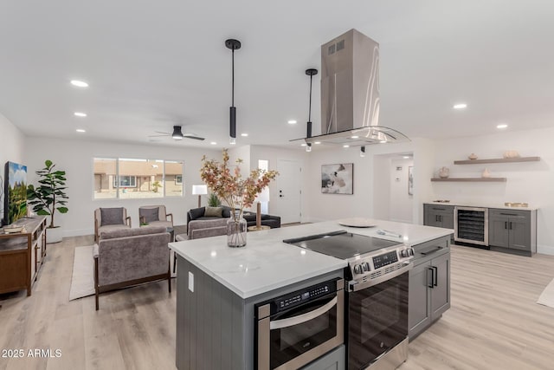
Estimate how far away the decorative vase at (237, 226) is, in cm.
200.4
